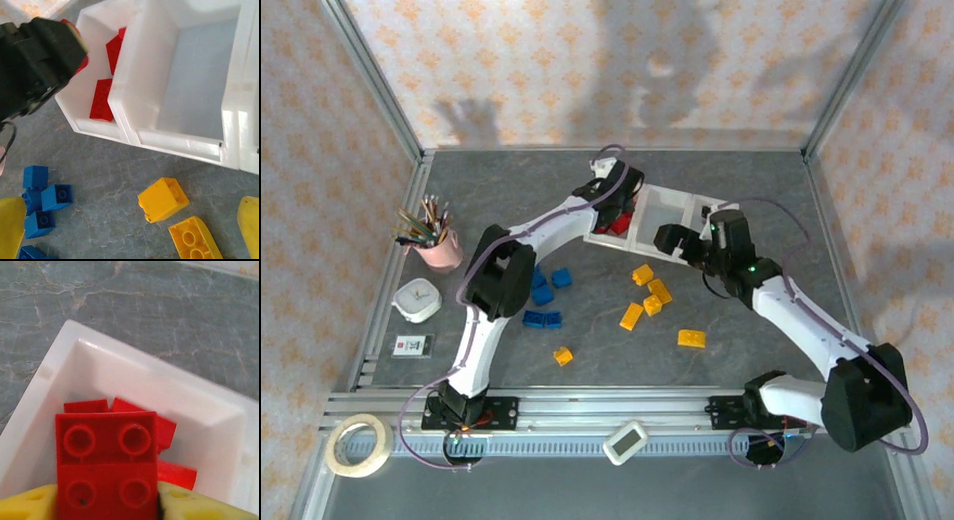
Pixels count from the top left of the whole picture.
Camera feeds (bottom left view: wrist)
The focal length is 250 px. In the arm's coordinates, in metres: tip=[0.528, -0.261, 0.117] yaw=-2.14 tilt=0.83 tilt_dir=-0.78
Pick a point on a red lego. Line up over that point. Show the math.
Red lego: pixel (108, 486)
Spot straight below the gripper: (104, 496)
Gap right in the picture ≈ -0.002 m
Gap up in the picture ≈ 0.002 m
Picture right, in the arm's axes = (cos(yaw), sin(yaw)) = (cos(-2.14), sin(-2.14)) = (-0.539, -0.842)
Picture up, in the arm's axes = (-sin(yaw), cos(yaw)) = (0.842, -0.539)
Move = gap right · picture right + gap up · picture up = -0.002 · (-0.539, -0.842) + 0.002 · (0.842, -0.539) = (0.003, 0.001) m
Goal = tip + move = (0.528, -0.261) + (0.003, 0.001) = (0.531, -0.260) m
Length of the move = √(0.003² + 0.001²) = 0.003 m
Already lined up (within 0.02 m)? 0.003 < 0.02, so yes
